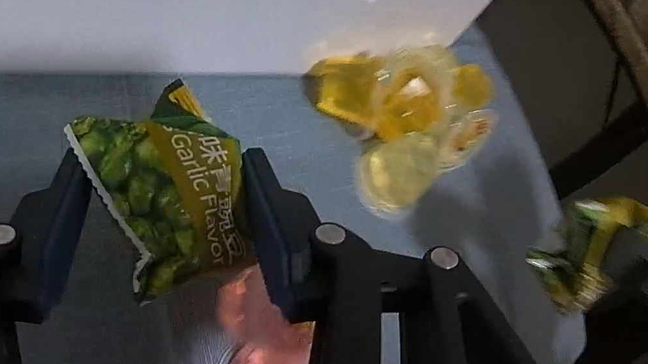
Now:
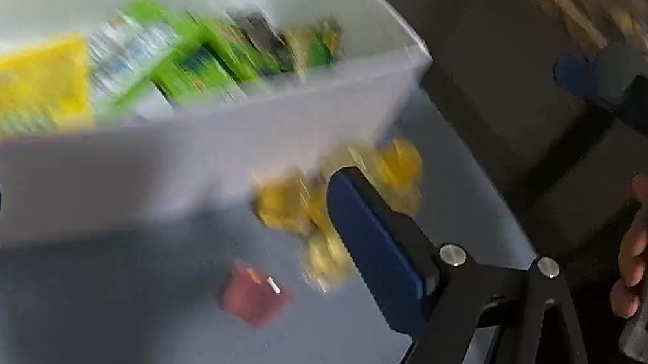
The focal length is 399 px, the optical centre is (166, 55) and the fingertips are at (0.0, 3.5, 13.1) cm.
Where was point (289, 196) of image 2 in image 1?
[355, 84]
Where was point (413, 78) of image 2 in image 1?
out of view
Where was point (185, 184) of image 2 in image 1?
[225, 12]
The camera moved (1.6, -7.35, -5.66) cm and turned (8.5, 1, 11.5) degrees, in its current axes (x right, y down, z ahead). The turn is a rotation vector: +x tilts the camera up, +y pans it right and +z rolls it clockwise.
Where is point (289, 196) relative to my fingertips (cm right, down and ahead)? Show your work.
Match in image 1: (355, 84)
Lens distortion: too large to triangulate
Depth: about 24.2 cm
Right of the camera: about 8.1 cm
Down from the camera: about 9.3 cm
Offset = (right, down, depth) - fingertips = (8.1, 9.3, 24.2) - (0.0, 3.5, 13.1) = (8.1, 5.8, 11.1) cm
If I closed now, would that point be between the fingertips? no
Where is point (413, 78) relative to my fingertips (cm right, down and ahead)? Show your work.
Match in image 1: out of view, so can't triangulate
Depth: about 22.1 cm
Right of the camera: about 15.9 cm
Down from the camera: about 1.5 cm
Offset = (right, down, depth) - fingertips = (15.9, 1.5, 22.1) - (0.0, 3.5, 13.1) = (15.9, -2.0, 9.0) cm
If I closed now, would that point be between the fingertips? no
